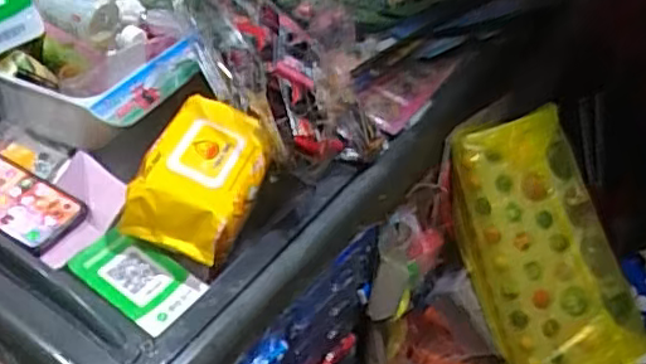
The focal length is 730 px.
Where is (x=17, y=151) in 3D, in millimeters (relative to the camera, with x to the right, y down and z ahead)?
(-327, -32, 760)

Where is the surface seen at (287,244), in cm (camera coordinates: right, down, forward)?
(-3.9, 6.8, 79.2)

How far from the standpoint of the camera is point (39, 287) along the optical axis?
0.656m

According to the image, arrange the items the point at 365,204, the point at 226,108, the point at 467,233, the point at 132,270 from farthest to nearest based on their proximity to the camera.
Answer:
the point at 467,233 > the point at 365,204 > the point at 226,108 > the point at 132,270

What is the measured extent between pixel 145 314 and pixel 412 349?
24.52 inches

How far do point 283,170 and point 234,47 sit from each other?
190mm

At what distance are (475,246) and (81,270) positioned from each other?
24.59 inches

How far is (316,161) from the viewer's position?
0.762 metres

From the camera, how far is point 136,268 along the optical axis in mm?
703

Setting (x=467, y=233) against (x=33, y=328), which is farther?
(x=467, y=233)

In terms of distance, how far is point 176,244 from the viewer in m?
0.701

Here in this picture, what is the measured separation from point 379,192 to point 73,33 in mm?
411

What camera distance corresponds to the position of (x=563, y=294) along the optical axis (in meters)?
1.105

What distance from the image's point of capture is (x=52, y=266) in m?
0.682

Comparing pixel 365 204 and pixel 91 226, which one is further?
pixel 365 204

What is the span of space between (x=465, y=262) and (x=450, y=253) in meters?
0.034

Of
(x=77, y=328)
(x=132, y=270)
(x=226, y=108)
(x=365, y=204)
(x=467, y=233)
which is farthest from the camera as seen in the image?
(x=467, y=233)

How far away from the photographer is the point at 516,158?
1.103 metres

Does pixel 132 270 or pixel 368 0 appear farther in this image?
pixel 368 0

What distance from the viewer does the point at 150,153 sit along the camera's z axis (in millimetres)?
717

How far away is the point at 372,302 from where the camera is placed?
36.77 inches

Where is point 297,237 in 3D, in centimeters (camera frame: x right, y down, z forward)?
(-2.8, 6.1, 80.0)

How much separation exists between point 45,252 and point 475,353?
75.4cm
